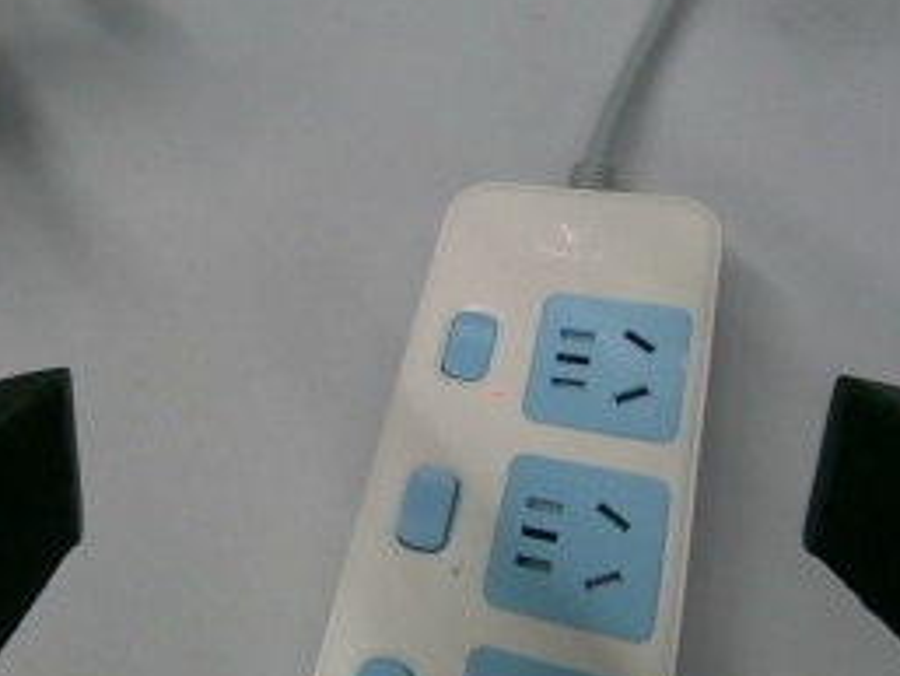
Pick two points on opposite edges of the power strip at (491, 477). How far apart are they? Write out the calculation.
Real size ≈ 6.9 cm
Opposite edges: (377, 464), (690, 500)
Size in the image = sqrt((690 - 377)^2 + (500 - 464)^2) = 315 px
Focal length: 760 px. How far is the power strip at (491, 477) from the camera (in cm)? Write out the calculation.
Depth = focal length * real size / size in the image = 760 * 6.9 / 315 = 16.6 cm
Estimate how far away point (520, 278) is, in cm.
19.4
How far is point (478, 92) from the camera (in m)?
0.265
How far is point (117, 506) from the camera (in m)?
0.226
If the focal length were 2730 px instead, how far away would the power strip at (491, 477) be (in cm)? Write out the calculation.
Depth = focal length * real size / size in the image = 2730 * 6.9 / 315 = 59.8 cm
